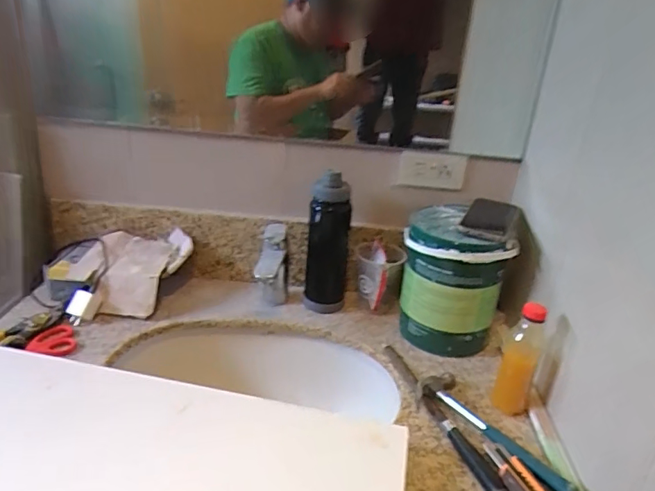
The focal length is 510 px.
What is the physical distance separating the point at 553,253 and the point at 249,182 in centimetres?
61.5

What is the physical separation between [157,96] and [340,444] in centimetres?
212.3

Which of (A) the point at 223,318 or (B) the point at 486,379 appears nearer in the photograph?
(B) the point at 486,379

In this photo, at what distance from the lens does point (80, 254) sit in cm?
98.2

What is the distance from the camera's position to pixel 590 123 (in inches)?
27.52

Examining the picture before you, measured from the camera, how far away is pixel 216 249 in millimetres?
1040

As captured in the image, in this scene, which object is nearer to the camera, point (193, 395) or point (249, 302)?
point (193, 395)

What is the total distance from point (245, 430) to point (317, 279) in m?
0.383

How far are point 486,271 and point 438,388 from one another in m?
0.200

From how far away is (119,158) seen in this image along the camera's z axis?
107.7 cm

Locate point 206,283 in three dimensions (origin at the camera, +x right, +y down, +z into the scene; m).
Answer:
(-0.252, 0.079, 1.053)

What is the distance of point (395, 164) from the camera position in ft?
3.117

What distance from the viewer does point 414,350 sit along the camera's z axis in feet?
2.924

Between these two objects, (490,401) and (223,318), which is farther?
(223,318)

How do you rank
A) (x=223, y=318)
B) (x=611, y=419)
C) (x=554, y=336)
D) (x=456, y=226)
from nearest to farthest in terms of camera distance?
(x=611, y=419) → (x=554, y=336) → (x=456, y=226) → (x=223, y=318)

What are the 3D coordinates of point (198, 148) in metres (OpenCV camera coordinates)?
(-0.259, -0.194, 1.013)

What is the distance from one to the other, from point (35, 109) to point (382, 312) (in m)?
0.775

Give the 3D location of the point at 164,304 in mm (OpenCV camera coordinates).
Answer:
(-310, 113, 960)

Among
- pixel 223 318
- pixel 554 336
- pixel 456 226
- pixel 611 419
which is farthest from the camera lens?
pixel 223 318

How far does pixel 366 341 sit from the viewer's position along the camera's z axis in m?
0.915

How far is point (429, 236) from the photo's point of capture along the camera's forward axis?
0.814 metres

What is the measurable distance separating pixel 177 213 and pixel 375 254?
0.409 metres

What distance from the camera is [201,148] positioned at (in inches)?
39.85
